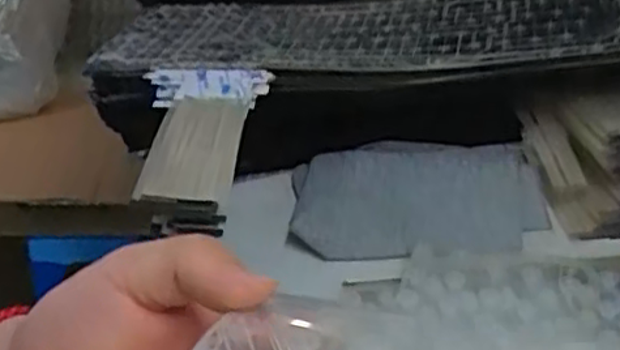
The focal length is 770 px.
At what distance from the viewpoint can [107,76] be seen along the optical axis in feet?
1.74

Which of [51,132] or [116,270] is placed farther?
[51,132]

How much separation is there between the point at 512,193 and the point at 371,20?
166 millimetres

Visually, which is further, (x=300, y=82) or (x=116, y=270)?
(x=300, y=82)

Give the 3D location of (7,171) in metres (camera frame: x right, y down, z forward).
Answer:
(-0.376, -0.004, 0.977)

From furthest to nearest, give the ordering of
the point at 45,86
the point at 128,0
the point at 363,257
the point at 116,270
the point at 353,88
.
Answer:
the point at 128,0 → the point at 45,86 → the point at 353,88 → the point at 363,257 → the point at 116,270

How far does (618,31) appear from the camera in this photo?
1.560ft

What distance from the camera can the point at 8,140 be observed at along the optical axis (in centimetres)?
99.4

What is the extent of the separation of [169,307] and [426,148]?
321mm

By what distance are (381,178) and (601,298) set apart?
0.18 meters

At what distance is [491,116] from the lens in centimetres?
52.6

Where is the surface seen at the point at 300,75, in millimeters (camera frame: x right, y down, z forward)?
(-6, -66, 508)

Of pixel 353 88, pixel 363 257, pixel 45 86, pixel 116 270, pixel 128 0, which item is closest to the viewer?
pixel 116 270

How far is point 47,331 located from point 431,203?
29.9 centimetres

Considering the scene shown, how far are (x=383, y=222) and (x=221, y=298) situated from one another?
25.4 cm

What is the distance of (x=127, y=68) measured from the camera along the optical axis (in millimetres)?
530

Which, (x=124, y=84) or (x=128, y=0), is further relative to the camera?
(x=128, y=0)

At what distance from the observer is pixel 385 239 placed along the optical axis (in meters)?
0.47

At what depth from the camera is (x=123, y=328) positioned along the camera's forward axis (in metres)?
0.26

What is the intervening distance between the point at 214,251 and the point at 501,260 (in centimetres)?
23.8

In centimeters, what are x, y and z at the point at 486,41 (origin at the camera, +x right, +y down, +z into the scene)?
(11.6, -8.8, 49.8)

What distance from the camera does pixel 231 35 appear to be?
565 mm

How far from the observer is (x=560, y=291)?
392mm
